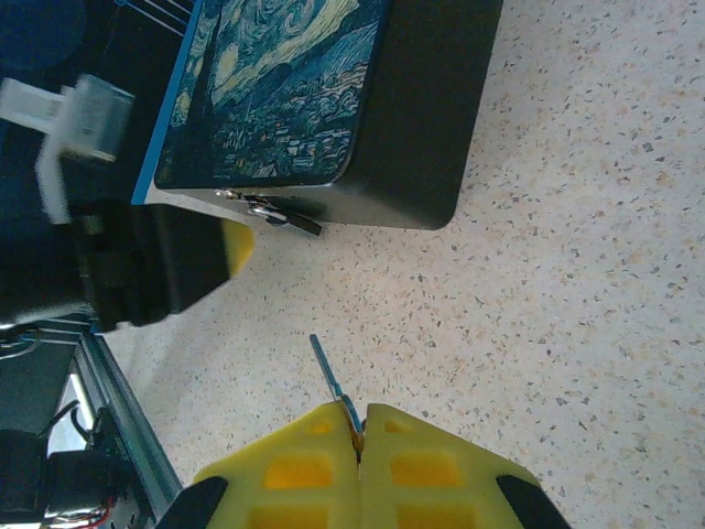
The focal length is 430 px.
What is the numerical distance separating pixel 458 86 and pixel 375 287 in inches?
4.90

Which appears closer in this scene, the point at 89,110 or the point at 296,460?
the point at 296,460

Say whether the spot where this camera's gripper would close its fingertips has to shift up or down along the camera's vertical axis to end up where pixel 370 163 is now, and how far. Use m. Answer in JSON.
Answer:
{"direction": "up", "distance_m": 0.080}

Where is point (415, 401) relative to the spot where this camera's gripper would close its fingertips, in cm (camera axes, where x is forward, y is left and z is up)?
(14.1, -3.2, -3.8)

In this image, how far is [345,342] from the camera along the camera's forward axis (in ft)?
0.92

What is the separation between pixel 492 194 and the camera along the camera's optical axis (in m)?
0.23

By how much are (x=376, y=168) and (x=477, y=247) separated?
0.07 m

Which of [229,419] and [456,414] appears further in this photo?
[229,419]

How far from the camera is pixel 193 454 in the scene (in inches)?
15.18

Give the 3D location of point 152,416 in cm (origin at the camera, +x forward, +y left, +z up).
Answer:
(46.4, 21.8, -15.9)

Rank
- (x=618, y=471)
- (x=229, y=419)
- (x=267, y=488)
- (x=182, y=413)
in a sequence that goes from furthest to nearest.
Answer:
(x=182, y=413) > (x=229, y=419) > (x=618, y=471) > (x=267, y=488)

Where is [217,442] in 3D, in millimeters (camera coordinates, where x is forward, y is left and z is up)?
(362, 115, -147)

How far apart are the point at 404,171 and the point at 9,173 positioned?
0.66 meters

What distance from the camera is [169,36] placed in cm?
68.3

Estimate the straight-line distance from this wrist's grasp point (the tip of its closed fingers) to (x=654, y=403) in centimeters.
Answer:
13.1

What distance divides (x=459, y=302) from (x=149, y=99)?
670 millimetres

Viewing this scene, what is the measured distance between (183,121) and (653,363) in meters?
0.34

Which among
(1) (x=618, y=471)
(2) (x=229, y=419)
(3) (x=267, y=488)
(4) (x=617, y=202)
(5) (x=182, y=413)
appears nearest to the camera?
(3) (x=267, y=488)

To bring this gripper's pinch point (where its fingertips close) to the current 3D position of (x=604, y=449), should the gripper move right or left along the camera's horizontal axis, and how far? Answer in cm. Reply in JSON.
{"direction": "right", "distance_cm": 9.8}

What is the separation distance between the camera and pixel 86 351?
2.229 ft

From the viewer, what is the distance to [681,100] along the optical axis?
0.575 ft

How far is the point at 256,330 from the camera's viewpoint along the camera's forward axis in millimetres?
356

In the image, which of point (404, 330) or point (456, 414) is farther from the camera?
point (404, 330)

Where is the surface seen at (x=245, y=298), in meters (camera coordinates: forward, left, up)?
(0.379, 0.096, -0.026)

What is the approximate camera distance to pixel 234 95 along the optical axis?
0.28m

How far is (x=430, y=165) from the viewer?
21.7 cm

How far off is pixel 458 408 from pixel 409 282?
76 mm
